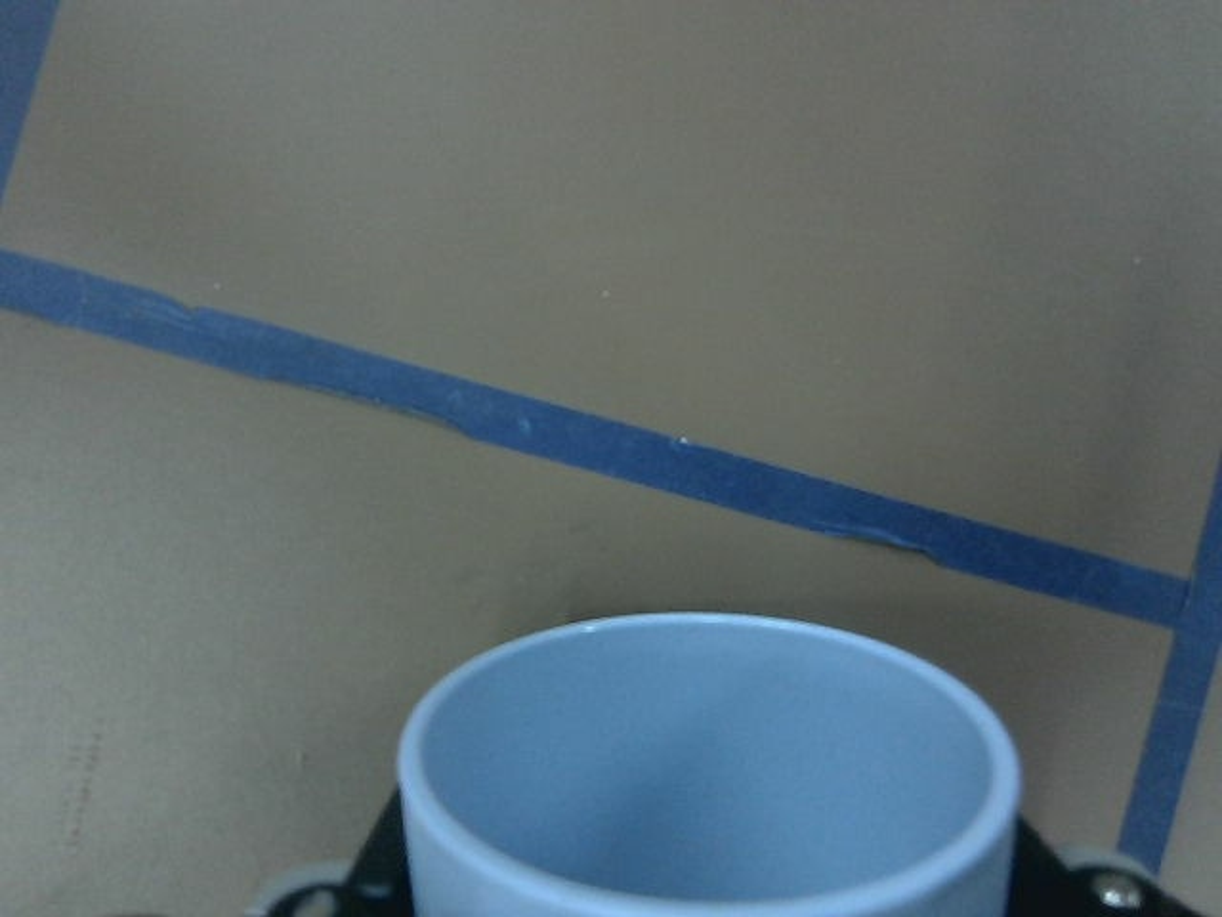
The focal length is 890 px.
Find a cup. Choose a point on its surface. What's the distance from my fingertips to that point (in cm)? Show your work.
Where the fingertips would meet: at (681, 780), depth ≈ 16.0 cm
Cup: at (684, 763), depth ≈ 14.8 cm
Ahead = object depth - fingertip depth = 14.8 - 16.0 = -1.2 cm
Right of the fingertips ≈ 0.0 cm
Down from the fingertips ≈ -0.7 cm
Distance = √(ahead² + right² + down²) = √((-1.2)² + 0.0² + (-0.7)²) = 1.4 cm
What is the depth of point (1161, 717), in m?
0.169
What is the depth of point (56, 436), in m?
0.152
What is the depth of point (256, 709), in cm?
15.5
